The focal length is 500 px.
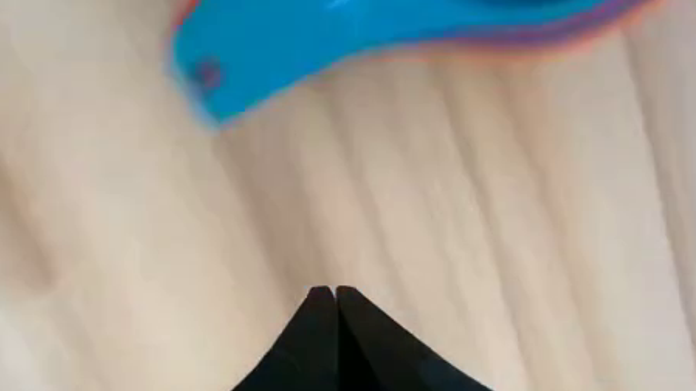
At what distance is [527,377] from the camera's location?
20.6 cm

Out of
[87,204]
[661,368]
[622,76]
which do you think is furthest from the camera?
[87,204]

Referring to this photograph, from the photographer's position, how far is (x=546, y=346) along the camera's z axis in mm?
201

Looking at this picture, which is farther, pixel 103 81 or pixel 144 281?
pixel 144 281

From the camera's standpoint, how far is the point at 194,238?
0.703 ft

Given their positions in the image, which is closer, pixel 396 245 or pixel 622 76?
pixel 622 76

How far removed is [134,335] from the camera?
0.774 feet

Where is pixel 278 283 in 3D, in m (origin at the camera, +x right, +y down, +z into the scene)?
(-0.031, 0.038, 0.213)

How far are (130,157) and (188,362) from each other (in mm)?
102

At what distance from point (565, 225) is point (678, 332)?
57 mm

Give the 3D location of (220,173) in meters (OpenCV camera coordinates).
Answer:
(-0.053, -0.009, 0.203)

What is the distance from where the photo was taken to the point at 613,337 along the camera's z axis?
196 mm

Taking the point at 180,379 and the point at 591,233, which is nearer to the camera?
the point at 591,233

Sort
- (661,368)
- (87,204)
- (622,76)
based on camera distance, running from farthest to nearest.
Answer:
(87,204)
(661,368)
(622,76)

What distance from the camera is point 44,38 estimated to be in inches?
7.85

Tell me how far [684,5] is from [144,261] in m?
0.22

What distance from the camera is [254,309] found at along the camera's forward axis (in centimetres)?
21.9

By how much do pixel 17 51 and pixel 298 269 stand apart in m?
0.15

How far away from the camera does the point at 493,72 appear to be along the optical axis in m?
0.18

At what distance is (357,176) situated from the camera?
0.638 ft

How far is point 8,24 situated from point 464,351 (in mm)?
235

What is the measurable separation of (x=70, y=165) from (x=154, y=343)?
0.308 ft

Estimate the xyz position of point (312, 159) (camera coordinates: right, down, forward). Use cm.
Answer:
(-1.4, -1.4, 19.6)
